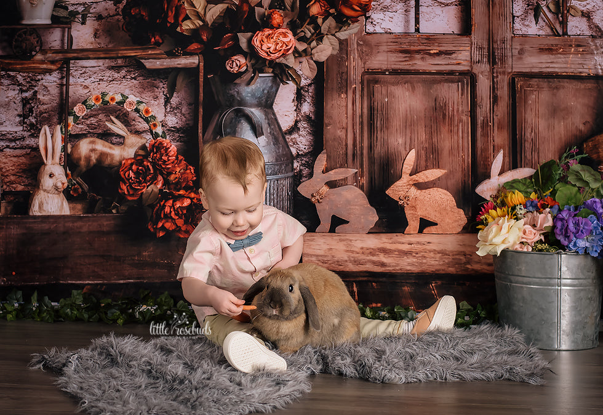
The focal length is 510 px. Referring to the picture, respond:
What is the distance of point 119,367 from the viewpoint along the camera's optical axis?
1.59 m

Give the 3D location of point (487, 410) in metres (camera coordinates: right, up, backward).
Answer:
(0.49, -0.54, -1.35)

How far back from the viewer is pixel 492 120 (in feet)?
8.11

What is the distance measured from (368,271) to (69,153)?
1624 mm

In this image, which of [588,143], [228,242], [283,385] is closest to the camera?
[283,385]

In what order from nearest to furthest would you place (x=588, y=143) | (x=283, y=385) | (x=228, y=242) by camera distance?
(x=283, y=385) → (x=228, y=242) → (x=588, y=143)

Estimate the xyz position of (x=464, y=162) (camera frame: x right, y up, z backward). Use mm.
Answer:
(793, 220, -2484)

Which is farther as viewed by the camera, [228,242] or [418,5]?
[418,5]

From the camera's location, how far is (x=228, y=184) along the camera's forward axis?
1.76 metres

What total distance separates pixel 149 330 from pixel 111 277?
1.47ft

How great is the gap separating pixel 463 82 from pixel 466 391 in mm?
1548

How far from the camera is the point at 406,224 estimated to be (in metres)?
2.50

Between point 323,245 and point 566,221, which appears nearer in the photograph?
point 566,221

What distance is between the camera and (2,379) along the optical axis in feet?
5.22

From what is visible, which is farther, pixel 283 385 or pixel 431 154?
pixel 431 154

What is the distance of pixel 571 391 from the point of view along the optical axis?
151cm

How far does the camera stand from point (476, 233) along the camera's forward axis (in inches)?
97.4

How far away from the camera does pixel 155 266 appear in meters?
2.54

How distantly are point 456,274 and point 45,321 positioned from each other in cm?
197

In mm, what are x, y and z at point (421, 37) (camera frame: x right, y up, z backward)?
(586, 830, -2496)

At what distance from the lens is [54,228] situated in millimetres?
2574

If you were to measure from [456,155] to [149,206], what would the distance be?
5.05 feet

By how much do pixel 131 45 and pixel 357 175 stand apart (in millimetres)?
1311
